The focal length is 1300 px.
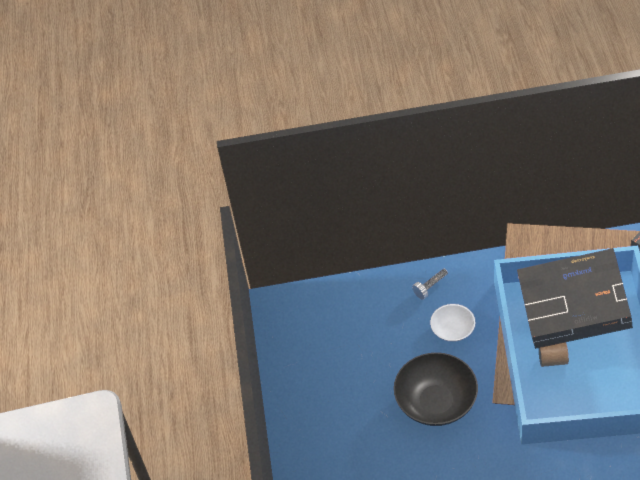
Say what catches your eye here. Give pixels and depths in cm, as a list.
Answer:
- cylinder (554,355): 260.5 cm
- bowl (452,322): 273.0 cm

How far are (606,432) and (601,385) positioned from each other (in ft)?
0.380

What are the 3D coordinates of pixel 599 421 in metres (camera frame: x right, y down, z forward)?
(0.534, 0.346, 2.482)

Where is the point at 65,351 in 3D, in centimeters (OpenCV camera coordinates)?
(-70.1, 30.7, 358.1)

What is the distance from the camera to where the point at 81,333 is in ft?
11.858

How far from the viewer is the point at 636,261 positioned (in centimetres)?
269.6

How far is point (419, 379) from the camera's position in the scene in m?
2.642

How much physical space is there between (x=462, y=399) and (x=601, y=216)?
89.5cm

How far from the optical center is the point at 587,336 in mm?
2594

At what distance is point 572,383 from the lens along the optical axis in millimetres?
2607

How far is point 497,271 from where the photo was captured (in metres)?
2.710

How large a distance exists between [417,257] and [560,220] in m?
0.372

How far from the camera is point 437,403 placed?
261.1 centimetres

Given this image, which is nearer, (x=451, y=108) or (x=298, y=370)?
(x=298, y=370)

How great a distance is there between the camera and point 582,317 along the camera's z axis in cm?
255.8

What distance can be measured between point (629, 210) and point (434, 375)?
91.7 centimetres

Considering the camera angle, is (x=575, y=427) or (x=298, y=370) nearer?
(x=575, y=427)

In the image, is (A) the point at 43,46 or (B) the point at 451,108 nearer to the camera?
(B) the point at 451,108
